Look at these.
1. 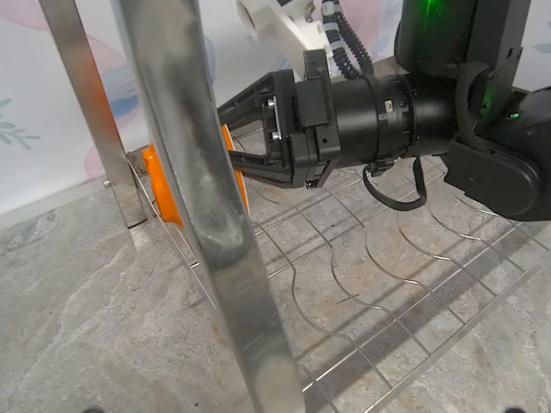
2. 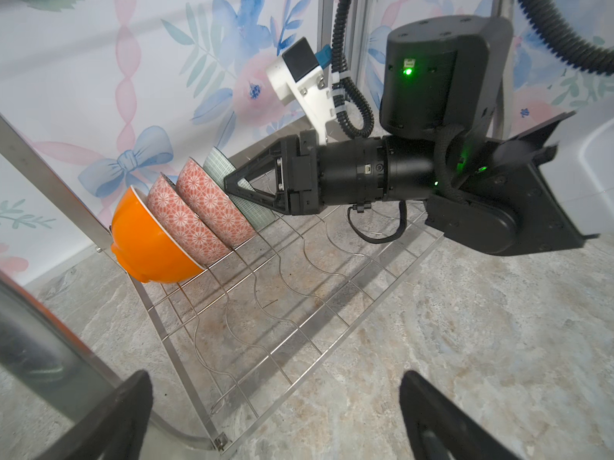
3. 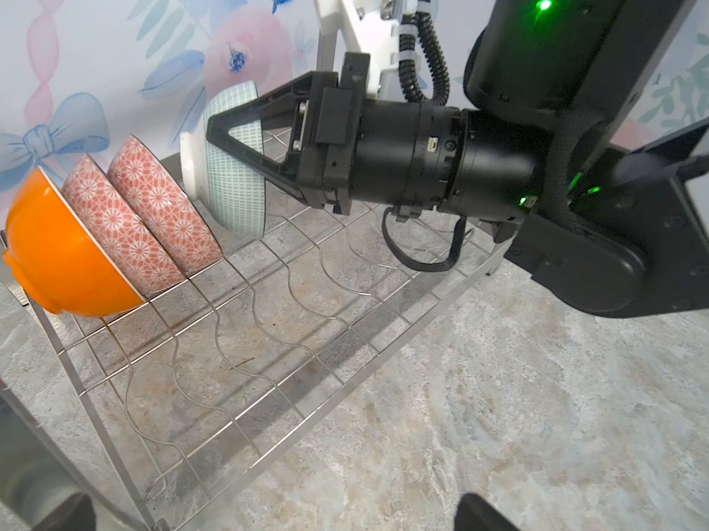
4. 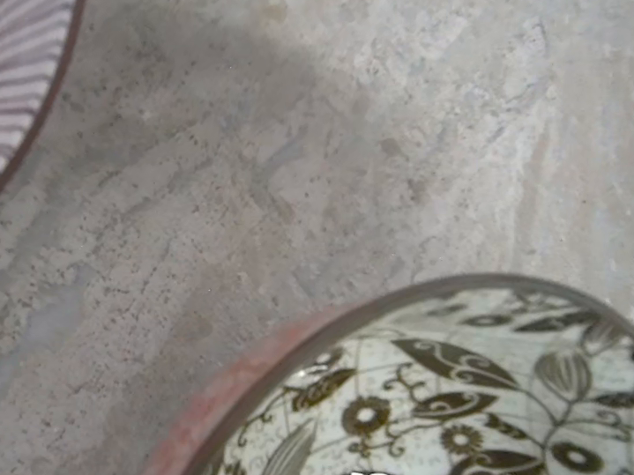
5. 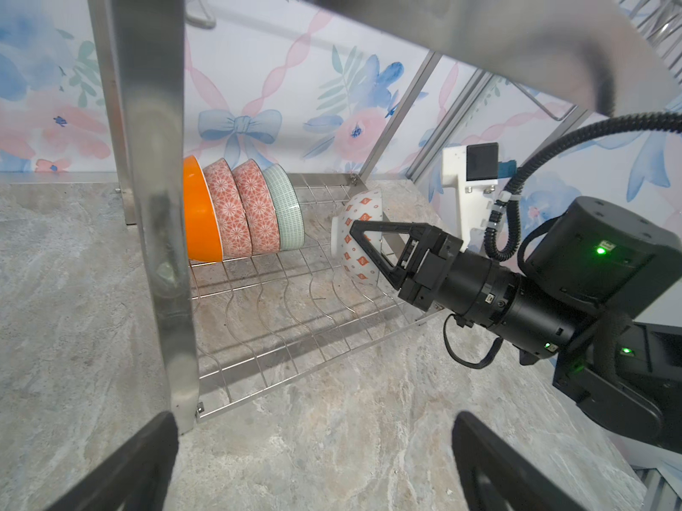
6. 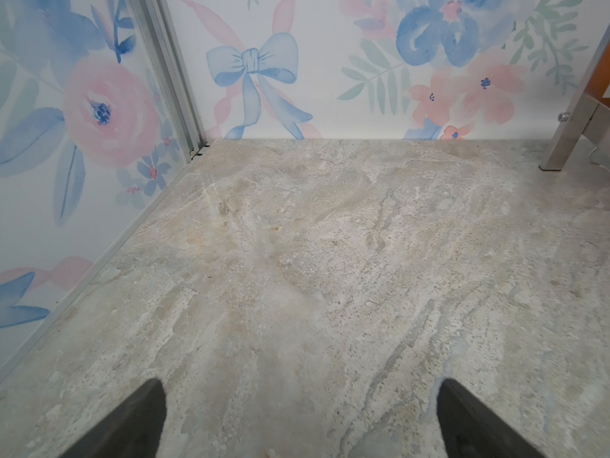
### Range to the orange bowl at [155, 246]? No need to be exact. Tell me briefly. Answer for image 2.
The depth is 24cm.

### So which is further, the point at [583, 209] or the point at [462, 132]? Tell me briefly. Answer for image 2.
It would be the point at [462, 132].

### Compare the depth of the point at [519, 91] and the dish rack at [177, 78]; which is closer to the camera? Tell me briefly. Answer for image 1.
The dish rack at [177, 78], by the look of it.

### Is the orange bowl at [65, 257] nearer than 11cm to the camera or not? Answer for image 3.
no

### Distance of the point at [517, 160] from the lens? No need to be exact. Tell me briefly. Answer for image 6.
35cm from the camera.

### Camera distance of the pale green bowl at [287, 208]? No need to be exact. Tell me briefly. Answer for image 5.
Its depth is about 35cm.

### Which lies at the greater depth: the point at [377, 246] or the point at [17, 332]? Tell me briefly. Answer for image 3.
The point at [377, 246] is the farther one.

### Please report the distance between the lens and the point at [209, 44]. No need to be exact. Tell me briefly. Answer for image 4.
The camera is 15cm from the point at [209, 44].

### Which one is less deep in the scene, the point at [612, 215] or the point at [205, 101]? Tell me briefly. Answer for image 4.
It's the point at [205, 101].

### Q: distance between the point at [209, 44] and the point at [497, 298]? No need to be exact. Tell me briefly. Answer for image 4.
I'd say 8cm.

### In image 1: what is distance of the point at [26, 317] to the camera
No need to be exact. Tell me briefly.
Approximately 35cm.

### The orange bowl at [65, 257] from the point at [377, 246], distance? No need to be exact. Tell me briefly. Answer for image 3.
They're about 30cm apart.

